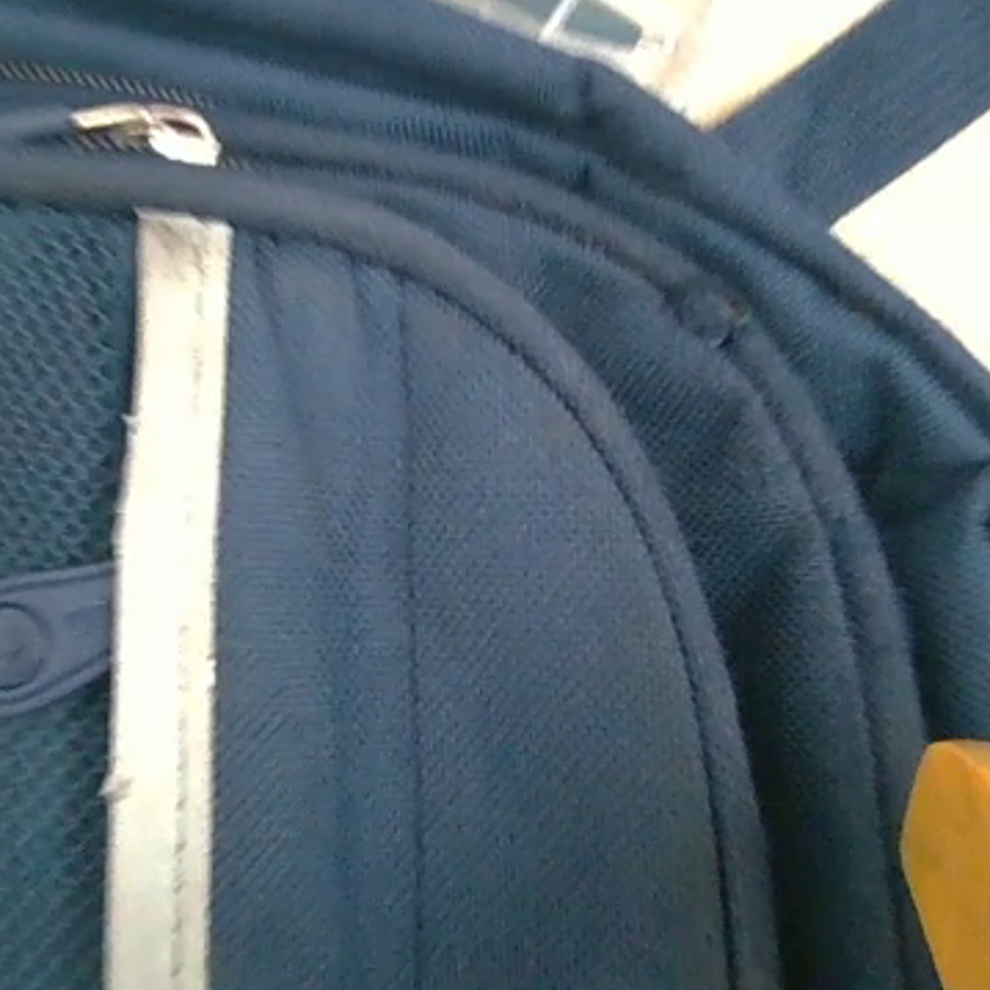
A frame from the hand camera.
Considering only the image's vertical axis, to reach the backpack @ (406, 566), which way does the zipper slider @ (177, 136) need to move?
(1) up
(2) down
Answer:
2
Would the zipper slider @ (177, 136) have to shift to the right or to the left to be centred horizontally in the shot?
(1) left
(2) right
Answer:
2
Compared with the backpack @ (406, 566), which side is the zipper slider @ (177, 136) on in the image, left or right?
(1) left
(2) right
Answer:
1
